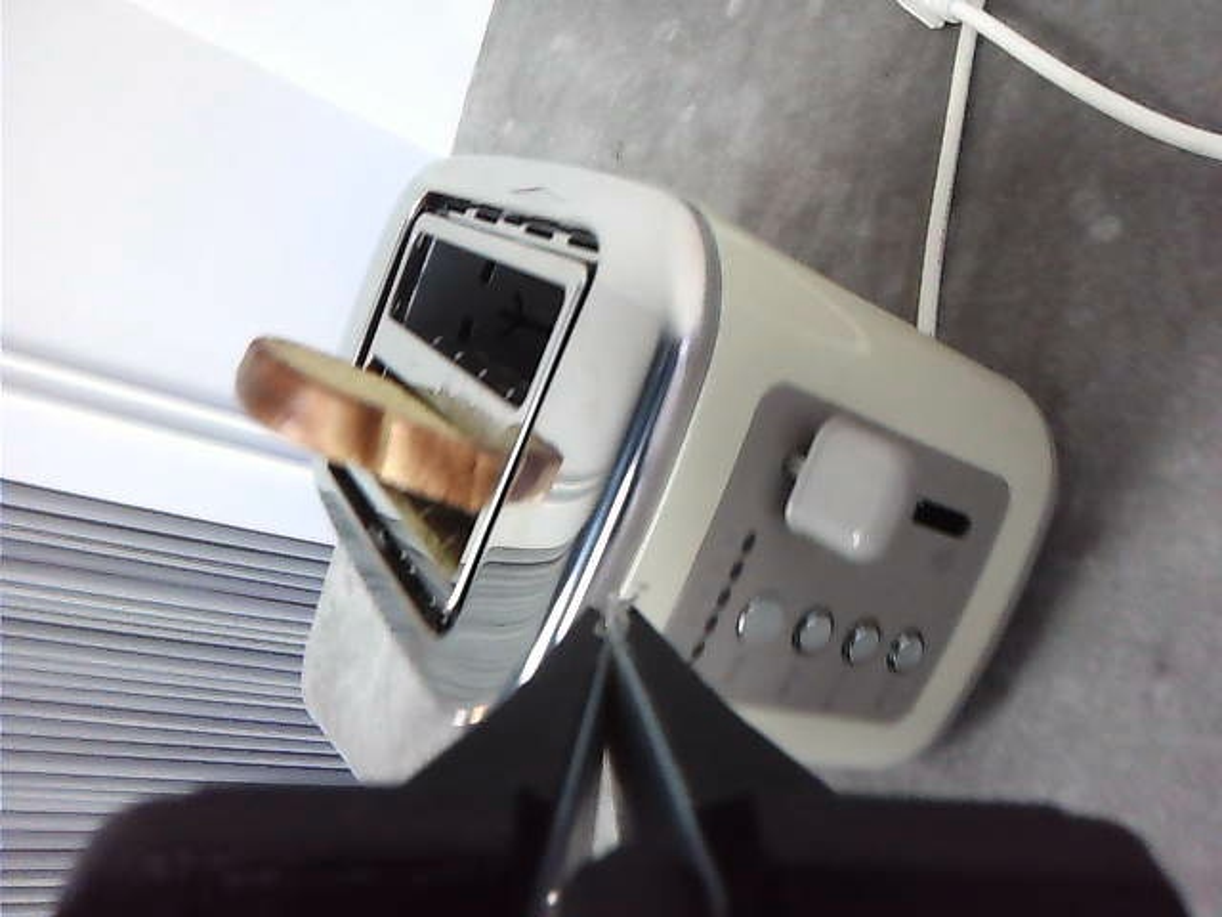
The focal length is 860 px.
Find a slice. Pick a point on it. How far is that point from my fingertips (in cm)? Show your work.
Where the fingertips would meet: pixel (625, 622), depth ≈ 13.4 cm
Slice: pixel (398, 432), depth ≈ 24.3 cm
Ahead = object depth - fingertip depth = 24.3 - 13.4 = 10.9 cm
Right of the fingertips ≈ -6.4 cm
Down from the fingertips ≈ -3.2 cm
Straight-line distance = √(ahead² + right² + down²) = √(10.9² + (-6.4)² + (-3.2)²) = 13.0 cm
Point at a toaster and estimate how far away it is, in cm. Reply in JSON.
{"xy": [802, 480], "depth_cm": 20.7}
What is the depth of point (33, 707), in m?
0.994
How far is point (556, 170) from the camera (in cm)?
26.9
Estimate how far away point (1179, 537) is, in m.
0.266
